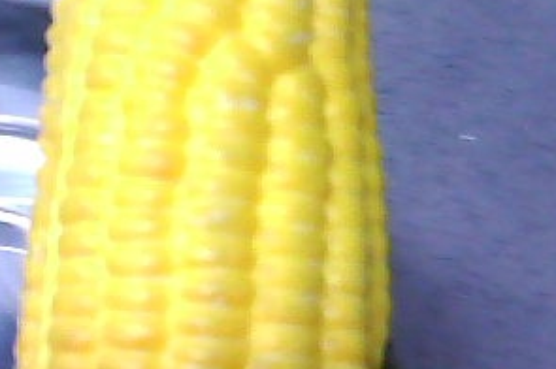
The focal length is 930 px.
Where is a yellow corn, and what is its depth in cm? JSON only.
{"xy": [208, 305], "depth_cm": 8.9}
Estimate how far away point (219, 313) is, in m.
0.089
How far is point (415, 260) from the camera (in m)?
0.369
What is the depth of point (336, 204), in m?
0.100
